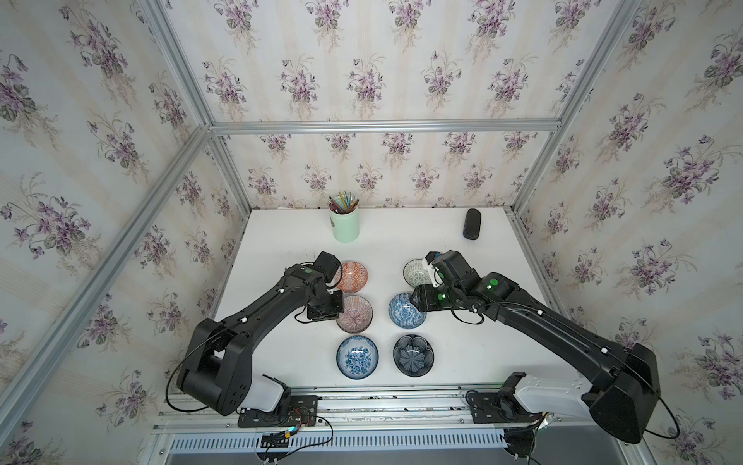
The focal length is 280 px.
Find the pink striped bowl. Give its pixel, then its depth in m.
(356, 317), 0.891 m
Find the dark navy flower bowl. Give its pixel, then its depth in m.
(413, 354), 0.831 m
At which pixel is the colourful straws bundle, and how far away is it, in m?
(349, 202), 1.064 m
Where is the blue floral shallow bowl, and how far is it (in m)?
(357, 356), 0.832 m
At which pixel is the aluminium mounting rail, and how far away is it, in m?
(355, 410), 0.764 m
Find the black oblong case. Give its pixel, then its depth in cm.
(471, 222), 118.3 cm
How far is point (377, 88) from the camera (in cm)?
90.7
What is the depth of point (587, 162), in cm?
88.8
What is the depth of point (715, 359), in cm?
57.2
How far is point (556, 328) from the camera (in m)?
0.47
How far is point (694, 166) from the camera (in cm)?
61.1
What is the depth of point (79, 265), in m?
0.56
